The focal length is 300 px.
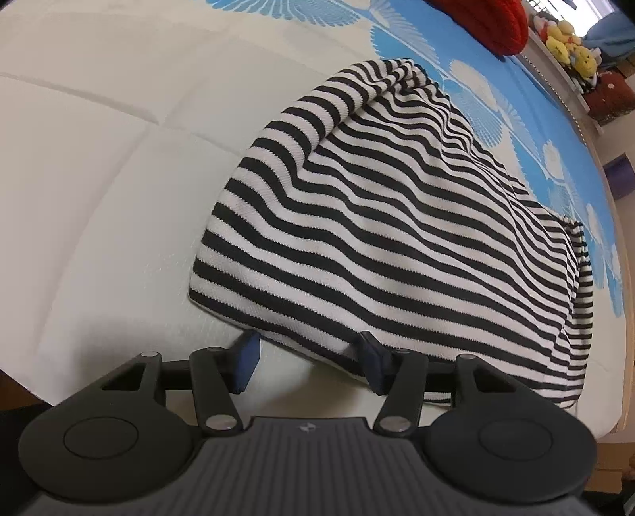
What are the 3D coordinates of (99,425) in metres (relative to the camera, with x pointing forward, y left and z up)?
(0.048, 0.050, -0.037)

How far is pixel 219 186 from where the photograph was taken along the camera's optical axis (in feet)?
0.59

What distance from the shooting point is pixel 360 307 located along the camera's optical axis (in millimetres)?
166

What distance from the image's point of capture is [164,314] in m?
0.15

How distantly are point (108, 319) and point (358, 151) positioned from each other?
7.51 inches

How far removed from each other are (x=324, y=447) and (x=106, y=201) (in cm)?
17.9

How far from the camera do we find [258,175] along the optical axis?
163mm

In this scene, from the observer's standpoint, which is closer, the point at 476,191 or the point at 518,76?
the point at 476,191

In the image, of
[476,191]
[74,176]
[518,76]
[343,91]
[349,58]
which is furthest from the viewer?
[518,76]

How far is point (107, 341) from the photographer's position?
0.13 metres

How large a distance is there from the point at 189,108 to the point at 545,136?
79.6 centimetres

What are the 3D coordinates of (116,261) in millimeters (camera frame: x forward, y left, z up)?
(143, 112, 3)

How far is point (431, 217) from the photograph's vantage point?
0.20 meters

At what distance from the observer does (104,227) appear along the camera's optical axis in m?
0.14

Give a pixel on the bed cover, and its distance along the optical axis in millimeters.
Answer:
(99, 158), 152 millimeters

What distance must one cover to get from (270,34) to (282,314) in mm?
283

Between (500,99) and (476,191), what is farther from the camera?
(500,99)

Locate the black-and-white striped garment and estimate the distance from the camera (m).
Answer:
(396,222), 0.179 m

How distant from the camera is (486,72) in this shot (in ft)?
1.55
